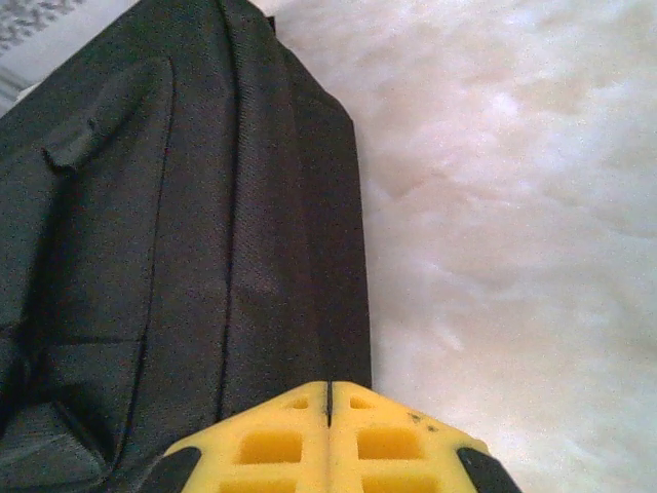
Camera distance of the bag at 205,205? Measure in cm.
14.5 centimeters
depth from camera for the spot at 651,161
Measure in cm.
17.9 centimeters
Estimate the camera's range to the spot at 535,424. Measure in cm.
17.1 centimeters
